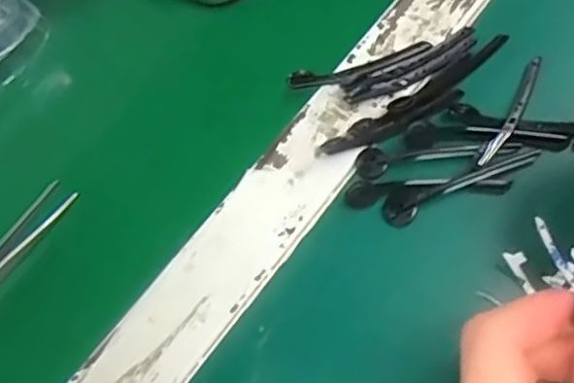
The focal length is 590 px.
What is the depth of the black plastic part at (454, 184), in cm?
26.6
